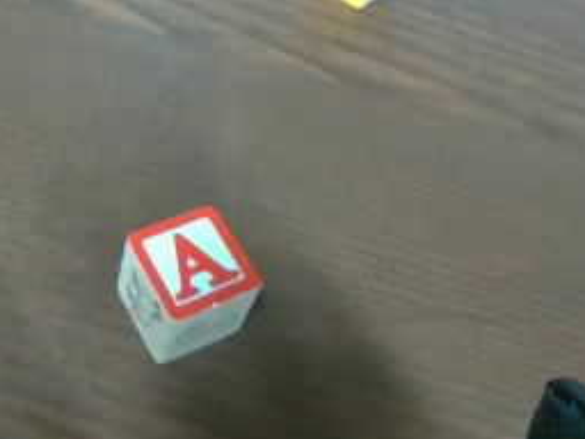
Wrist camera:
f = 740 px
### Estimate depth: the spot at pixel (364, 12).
34.4 cm

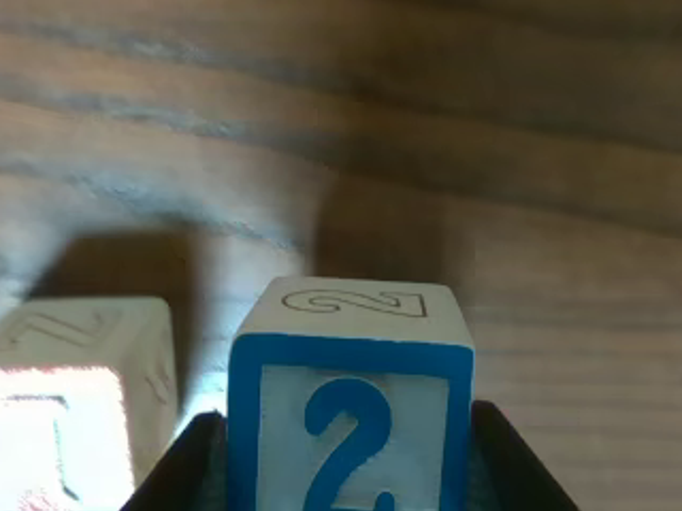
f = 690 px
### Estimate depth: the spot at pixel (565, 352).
13.6 cm

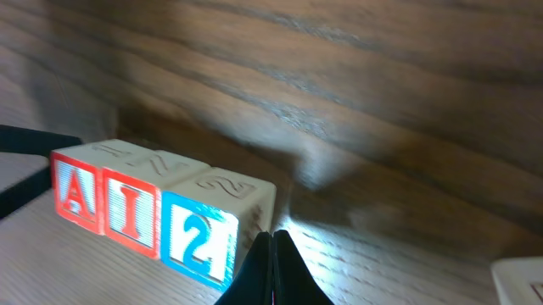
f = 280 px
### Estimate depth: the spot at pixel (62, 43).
14.1 cm

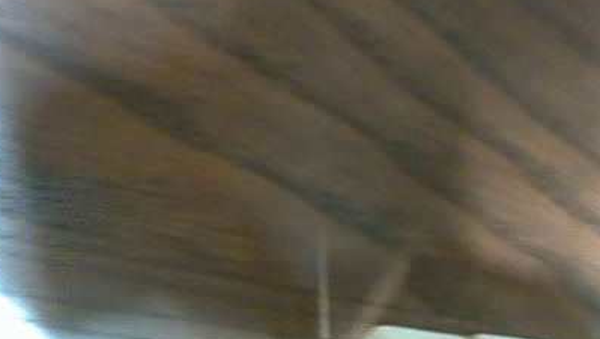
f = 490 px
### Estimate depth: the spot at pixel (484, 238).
10.6 cm

